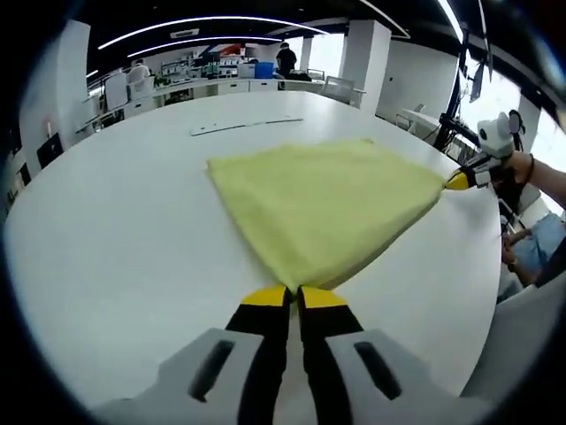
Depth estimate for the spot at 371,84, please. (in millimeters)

I'd estimate 3449 millimeters.

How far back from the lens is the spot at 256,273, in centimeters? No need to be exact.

The depth is 14 centimeters.

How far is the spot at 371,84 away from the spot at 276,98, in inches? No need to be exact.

Estimated: 166 inches.

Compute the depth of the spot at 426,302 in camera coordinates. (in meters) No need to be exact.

I'd estimate 0.12 meters.

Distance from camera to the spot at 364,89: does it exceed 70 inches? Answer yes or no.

yes

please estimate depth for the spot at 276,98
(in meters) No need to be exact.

About 0.70 meters from the camera.

